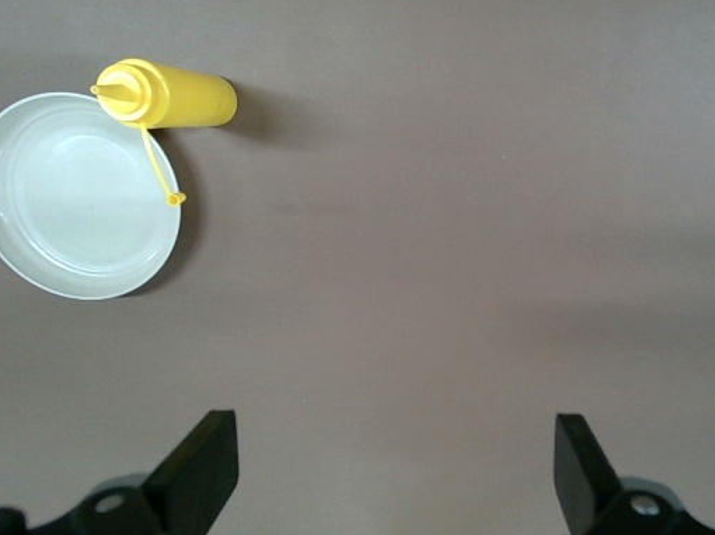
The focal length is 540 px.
Counting only the direction the gripper points, the yellow squeeze bottle at x=147, y=94 is ahead of the jaw tips by 0.220 m.
Pointing the TCP at the yellow squeeze bottle at x=147, y=94 means moving it in the image up.
In this image, the yellow squeeze bottle at x=147, y=94 sits on the gripper's left.
